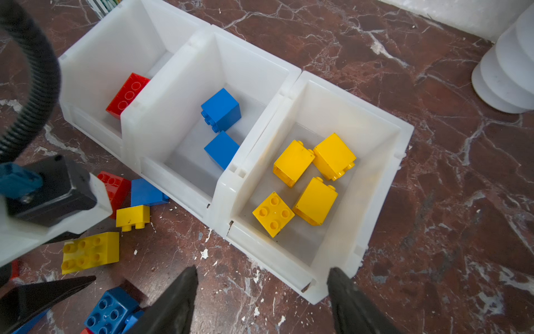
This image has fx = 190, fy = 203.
If someone who confuses left with right were asked to point at the object on the right here, which would they point at, the blue lego @ (221,114) or the blue brick @ (115,305)?

the blue brick

Turn the image upside down: which of the blue lego @ (221,114) or the blue brick @ (115,305) would now appear lower?

the blue lego

In the camera's view, should the gripper head left or right to get from the red lego @ (136,82) to the blue lego @ (221,114)?

right

Of the right or left border of the picture, which does the blue brick @ (115,305) sit away from?

right

Is the red lego @ (136,82) closer to the image's left edge than to its right edge?

yes

